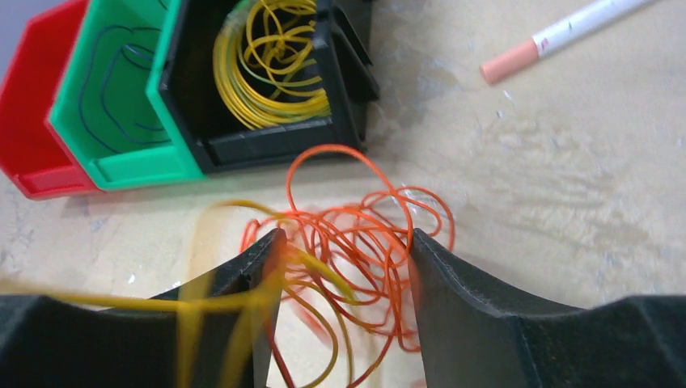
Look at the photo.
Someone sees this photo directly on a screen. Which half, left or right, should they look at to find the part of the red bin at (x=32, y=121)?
Left.

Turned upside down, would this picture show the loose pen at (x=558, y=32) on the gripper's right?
No.

